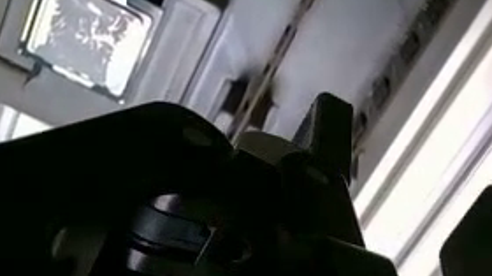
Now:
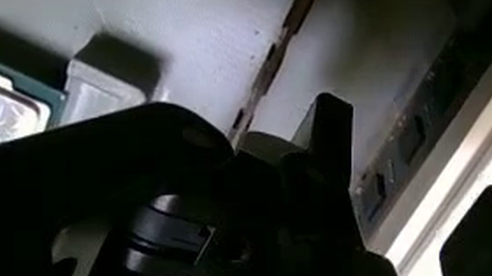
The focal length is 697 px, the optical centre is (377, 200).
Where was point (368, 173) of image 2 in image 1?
[377, 81]
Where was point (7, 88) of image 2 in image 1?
[122, 3]
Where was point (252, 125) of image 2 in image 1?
[294, 41]
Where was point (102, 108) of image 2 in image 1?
[189, 20]
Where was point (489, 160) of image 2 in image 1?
[469, 76]
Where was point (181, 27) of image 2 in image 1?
out of view
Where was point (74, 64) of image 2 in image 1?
out of view
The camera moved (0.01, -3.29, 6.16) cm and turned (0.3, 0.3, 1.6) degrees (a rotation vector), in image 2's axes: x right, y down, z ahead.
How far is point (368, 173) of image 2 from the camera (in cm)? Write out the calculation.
Same point in image 1: (377, 81)
Lens distortion: small
Without the rotation = (377, 81) rotated by (-0.3, -0.3, -1.6) degrees = (370, 85)
Shift in y = 85 - 173 = -88 px
Pixels from centre = 85 - 200 = -115 px
Depth = (focal length * move down - pixels from centre * move ahead) / shift = (697 * (-3.29) - (-115) * 6.16) / (-88) = (-2293.13 - (-708.4)) / (-88) = -1584.73 / (-88) = 18.0 cm
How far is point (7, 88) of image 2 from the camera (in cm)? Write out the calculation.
Same point in image 1: (122, 3)
Lens distortion: small
Without the rotation = (122, 3) rotated by (-0.3, -0.3, -1.6) degrees = (113, 14)
Shift in x = 113 - 7 = 106 px
Pixels from centre = 113 - 377 = -264 px
Depth = (focal length * move right - pixels from centre * move ahead) / shift = (697 * 0.01 - (-264) * 6.16) / 106 = (6.97 - (-1626.24)) / 106 = 1633.21 / 106 = 15.4 cm
